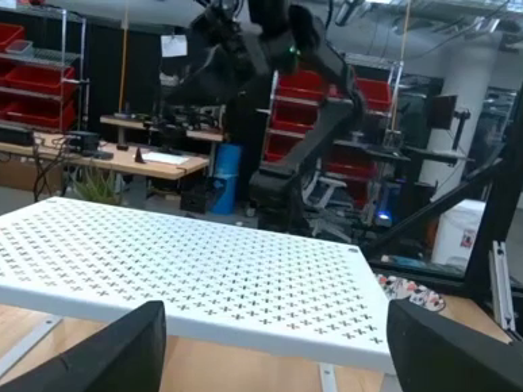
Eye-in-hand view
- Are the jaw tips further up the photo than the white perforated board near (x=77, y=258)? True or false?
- False.
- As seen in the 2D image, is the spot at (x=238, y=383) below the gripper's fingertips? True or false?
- True.
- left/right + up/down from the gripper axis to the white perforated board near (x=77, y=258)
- To line the gripper up with the white perforated board near (x=77, y=258) in its own frame, it should move 122 mm left and 53 mm down.
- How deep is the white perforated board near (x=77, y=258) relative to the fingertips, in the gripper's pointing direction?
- In the pointing direction, the distance still to close between the jaws and the white perforated board is 179 mm.
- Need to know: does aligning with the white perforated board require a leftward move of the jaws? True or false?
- true
